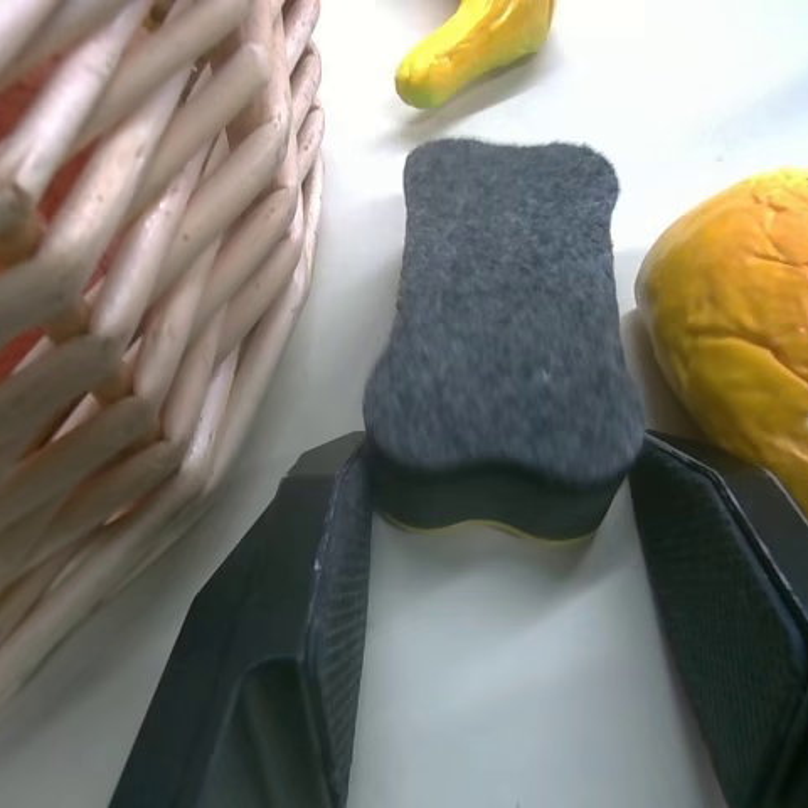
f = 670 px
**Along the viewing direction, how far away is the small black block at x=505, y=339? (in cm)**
Depth: 9.2 cm.

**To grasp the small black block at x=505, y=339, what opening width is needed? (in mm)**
32 mm wide.

